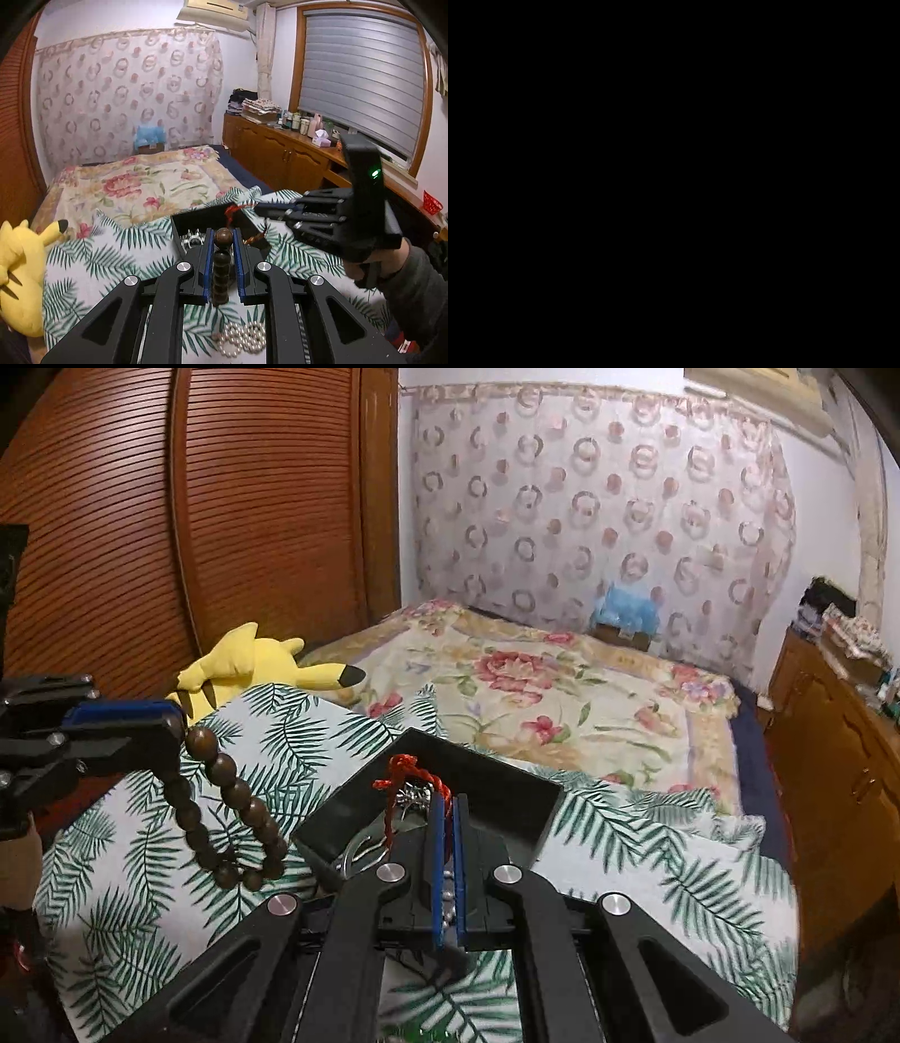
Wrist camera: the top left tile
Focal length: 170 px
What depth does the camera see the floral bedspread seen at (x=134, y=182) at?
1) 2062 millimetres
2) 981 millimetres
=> 2) 981 millimetres
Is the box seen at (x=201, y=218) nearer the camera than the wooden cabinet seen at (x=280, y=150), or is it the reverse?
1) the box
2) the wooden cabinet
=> 1) the box
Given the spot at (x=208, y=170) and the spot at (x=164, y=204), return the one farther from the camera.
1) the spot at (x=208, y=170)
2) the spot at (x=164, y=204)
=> 1) the spot at (x=208, y=170)
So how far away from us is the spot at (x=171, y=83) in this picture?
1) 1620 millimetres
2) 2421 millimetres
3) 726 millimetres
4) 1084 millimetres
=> 1) 1620 millimetres
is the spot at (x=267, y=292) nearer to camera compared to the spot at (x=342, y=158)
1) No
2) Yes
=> 2) Yes
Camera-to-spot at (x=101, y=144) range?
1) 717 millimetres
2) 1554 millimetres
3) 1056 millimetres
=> 2) 1554 millimetres
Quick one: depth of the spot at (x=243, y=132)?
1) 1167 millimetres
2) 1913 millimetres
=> 2) 1913 millimetres
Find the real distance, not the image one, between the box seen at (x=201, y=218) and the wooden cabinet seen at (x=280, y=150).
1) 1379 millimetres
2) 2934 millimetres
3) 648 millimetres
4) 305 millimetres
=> 1) 1379 millimetres
